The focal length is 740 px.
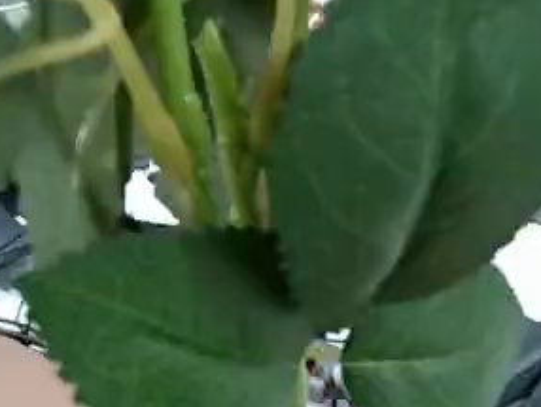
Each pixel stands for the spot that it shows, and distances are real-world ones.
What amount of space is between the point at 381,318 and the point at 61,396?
758 millimetres

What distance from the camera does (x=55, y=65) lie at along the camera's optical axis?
8.4cm

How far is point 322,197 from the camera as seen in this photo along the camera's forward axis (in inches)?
2.99

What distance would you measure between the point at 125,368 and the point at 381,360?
0.040 m

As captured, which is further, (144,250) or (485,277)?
(485,277)

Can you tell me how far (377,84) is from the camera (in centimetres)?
6.9

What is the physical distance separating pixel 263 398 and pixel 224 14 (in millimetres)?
47

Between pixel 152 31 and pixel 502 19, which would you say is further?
pixel 152 31

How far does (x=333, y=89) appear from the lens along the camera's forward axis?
7.0cm

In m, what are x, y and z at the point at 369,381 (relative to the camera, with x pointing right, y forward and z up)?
(0.015, 0.105, -0.026)

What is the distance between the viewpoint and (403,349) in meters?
0.101

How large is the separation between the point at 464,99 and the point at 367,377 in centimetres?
4.9

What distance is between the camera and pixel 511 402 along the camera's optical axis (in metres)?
0.754

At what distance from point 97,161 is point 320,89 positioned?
0.106 ft

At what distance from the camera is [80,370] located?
0.250 ft

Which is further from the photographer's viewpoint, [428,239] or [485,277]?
[485,277]

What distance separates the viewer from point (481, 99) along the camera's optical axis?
0.070m

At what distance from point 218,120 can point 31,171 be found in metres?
0.023

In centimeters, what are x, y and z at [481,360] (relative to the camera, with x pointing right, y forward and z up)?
(3.1, 10.5, -2.3)

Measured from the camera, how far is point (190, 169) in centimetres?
9.1

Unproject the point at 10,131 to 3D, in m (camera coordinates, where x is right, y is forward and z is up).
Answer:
(-0.027, 0.082, 0.008)
